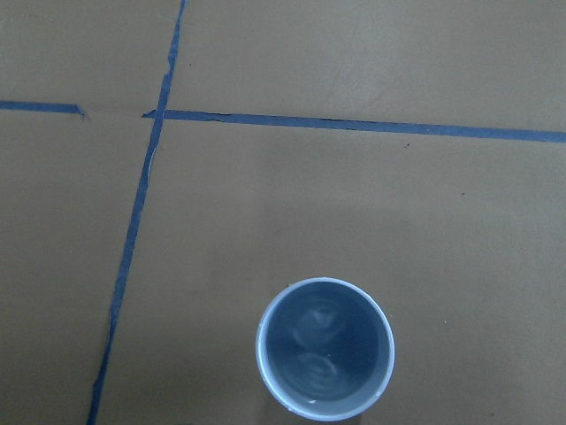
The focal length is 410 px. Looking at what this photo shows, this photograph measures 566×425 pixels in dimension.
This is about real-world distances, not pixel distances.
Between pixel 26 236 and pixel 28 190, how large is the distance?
46 millimetres

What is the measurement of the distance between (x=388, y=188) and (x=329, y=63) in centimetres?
14.0

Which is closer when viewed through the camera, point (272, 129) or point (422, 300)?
point (422, 300)

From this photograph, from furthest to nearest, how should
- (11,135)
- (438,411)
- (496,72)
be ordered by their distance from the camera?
(11,135) → (496,72) → (438,411)

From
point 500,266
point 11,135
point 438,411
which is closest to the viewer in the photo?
point 438,411

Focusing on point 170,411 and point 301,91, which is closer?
point 170,411

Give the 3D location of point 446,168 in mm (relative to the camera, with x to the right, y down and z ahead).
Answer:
(144, -38, 365)

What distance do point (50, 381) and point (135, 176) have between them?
0.629 feet

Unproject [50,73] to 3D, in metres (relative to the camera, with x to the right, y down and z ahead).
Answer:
(-0.249, -0.147, 0.435)

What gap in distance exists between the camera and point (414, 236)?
351mm

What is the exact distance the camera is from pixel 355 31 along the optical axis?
41.2 cm

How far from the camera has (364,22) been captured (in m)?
0.413

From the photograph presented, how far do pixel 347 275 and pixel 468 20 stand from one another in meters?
0.280

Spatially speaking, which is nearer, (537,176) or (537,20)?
(537,176)

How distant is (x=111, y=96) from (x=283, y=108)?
0.586 ft

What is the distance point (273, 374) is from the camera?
24.7 cm

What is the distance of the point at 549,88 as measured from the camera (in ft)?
1.233

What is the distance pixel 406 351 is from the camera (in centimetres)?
32.7

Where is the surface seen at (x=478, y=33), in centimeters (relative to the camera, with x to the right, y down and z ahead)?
(19.0, -17.3, 39.8)

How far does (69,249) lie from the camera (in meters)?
0.378

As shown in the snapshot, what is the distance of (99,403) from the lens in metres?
0.338

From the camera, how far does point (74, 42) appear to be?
44.3 centimetres

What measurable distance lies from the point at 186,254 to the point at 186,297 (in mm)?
37
